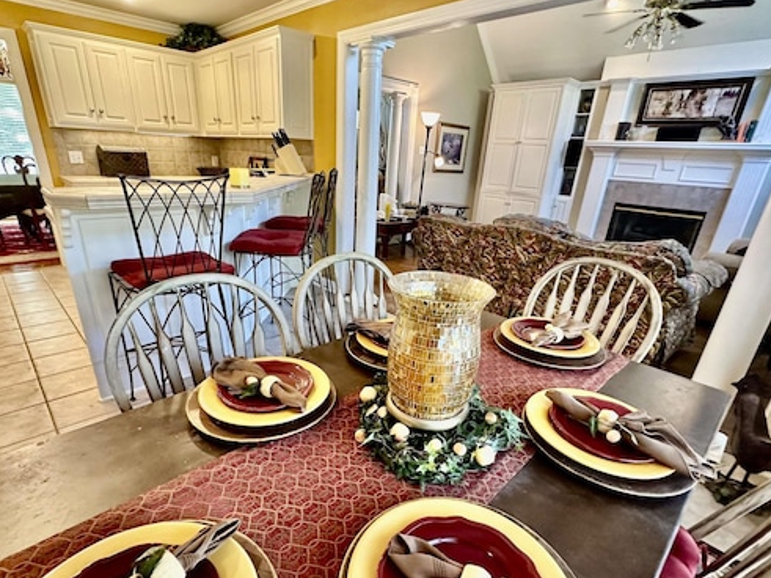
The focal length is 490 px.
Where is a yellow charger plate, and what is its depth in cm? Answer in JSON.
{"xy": [580, 454], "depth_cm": 85.2}
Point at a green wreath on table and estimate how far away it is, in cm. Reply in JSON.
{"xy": [435, 445], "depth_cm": 81.1}
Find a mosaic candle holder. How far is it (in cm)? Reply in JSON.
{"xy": [434, 347], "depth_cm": 78.8}
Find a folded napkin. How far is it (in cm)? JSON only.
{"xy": [643, 435], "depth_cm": 84.6}
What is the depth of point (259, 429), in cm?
88.0
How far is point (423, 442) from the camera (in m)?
0.830
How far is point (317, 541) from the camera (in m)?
0.698
